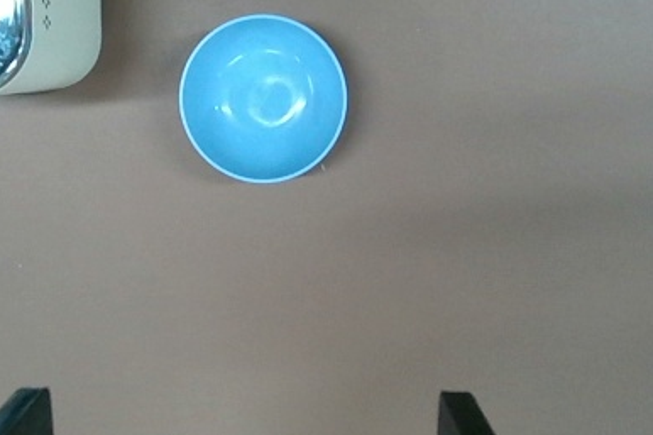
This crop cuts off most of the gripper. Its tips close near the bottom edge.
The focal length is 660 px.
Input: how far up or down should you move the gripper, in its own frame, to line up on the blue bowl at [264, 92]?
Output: 10.5 cm up
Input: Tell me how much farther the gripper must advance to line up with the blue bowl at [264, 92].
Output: 41.9 cm
